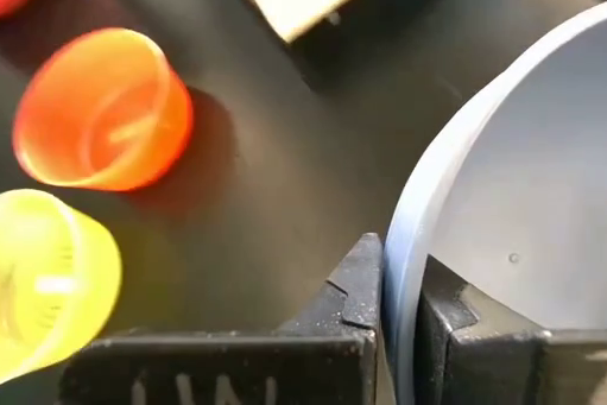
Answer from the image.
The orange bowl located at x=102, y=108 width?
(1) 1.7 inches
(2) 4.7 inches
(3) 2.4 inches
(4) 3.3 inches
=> (2)
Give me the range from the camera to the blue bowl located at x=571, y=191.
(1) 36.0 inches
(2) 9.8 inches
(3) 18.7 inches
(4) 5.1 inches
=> (4)
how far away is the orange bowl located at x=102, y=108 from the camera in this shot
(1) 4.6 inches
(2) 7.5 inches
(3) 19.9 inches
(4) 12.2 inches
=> (4)
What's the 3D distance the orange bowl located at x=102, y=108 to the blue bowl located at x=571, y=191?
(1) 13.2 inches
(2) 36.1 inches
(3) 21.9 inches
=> (1)
